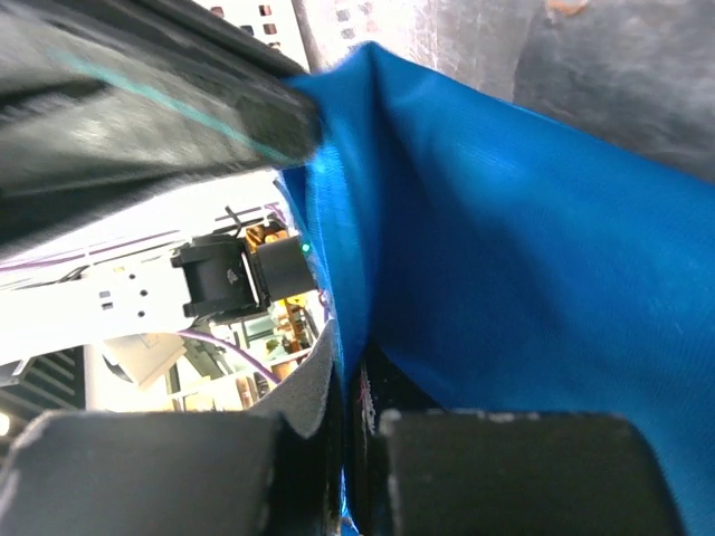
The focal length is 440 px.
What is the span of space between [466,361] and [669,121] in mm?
63

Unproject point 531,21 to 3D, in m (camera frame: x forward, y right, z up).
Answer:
(0.086, 0.035, 0.049)

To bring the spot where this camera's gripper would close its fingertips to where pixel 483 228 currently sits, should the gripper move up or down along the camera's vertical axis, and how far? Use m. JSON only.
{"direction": "up", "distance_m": 0.029}

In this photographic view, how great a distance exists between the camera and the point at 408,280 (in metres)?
0.109

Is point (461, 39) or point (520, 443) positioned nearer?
point (520, 443)

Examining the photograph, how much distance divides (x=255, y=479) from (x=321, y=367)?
70mm

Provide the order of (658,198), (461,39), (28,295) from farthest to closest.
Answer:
1. (28,295)
2. (461,39)
3. (658,198)

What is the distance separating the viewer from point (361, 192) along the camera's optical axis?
0.097 m

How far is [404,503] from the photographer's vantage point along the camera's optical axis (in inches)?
1.22

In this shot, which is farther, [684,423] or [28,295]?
[28,295]

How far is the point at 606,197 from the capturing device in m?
0.065

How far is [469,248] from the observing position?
0.300ft

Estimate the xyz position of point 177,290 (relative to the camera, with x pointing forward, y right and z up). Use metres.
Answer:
(0.393, -0.161, -0.020)

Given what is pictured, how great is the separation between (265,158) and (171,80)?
0.021m

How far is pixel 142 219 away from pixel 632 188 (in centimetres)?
78.9

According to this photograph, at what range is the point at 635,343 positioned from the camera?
0.220 ft

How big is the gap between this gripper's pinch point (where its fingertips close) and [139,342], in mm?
898

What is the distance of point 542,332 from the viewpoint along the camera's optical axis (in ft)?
0.277

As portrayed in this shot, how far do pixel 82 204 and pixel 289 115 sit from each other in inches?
1.80

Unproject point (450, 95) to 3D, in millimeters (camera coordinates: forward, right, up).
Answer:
(90, 20, 36)

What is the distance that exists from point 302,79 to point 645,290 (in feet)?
0.224

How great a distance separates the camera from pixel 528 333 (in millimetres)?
88

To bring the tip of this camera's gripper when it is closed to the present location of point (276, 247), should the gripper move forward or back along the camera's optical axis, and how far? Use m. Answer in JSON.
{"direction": "forward", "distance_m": 0.302}

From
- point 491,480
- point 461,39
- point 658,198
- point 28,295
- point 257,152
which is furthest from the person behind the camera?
point 28,295

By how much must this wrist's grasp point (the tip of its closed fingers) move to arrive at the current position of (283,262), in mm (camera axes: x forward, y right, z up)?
(294, -71, 27)

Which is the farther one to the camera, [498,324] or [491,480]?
[498,324]

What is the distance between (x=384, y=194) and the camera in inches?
4.10
